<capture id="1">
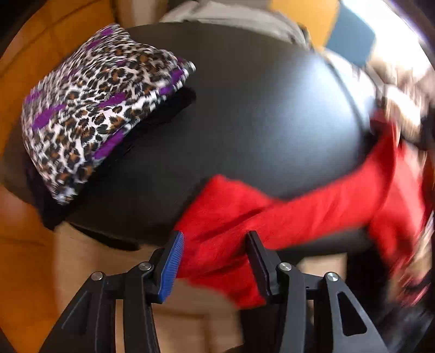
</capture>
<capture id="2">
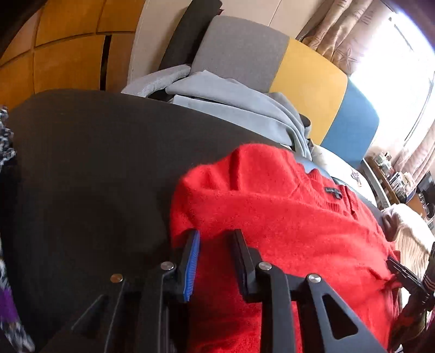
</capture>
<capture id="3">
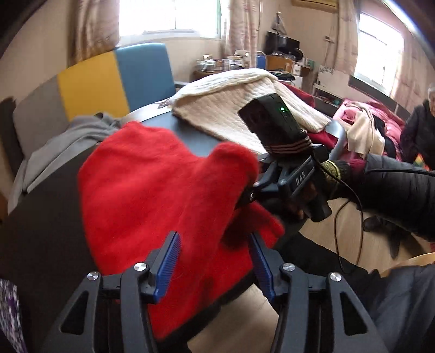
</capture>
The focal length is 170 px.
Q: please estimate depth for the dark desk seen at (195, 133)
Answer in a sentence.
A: I'd estimate 0.443 meters.
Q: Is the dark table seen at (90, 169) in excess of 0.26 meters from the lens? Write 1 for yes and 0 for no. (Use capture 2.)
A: 0
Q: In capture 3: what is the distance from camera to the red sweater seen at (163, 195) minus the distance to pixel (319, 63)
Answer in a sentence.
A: I'd say -1.488 meters.
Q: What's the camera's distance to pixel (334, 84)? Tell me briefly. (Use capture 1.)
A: 0.297 meters, roughly.
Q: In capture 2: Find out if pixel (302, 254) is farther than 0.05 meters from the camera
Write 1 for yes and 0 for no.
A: 1
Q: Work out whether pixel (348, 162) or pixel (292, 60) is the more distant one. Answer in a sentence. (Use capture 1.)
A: It's pixel (292, 60).
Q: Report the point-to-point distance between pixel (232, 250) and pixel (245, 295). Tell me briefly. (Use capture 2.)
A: Best guess: 0.040 meters.
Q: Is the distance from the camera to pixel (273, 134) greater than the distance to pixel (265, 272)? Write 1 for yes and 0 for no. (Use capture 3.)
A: 1
